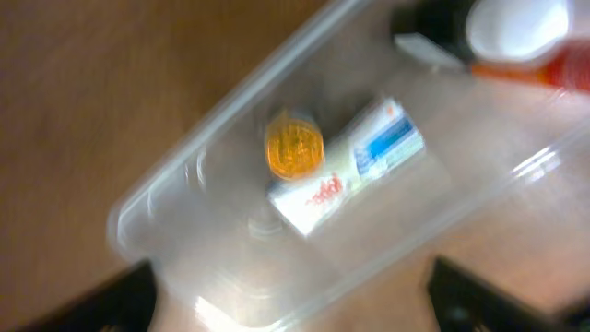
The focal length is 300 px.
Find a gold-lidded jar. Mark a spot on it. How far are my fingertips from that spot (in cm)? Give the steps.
Where the fingertips would meet: pixel (293, 272), depth ≈ 9.5 cm
Gold-lidded jar: pixel (293, 144), depth ≈ 20.2 cm
Forward = object depth − fingertip depth = 20.2 − 9.5 = 10.7 cm
Right of the fingertips ≈ -0.1 cm
Down from the fingertips ≈ -4.9 cm
Straight-line distance = √(forward² + right² + down²) = √(10.7² + (-0.1)² + (-4.9)²) = 11.8 cm
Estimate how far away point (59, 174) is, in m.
0.26
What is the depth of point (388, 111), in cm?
21.0
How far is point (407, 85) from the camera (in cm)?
24.3
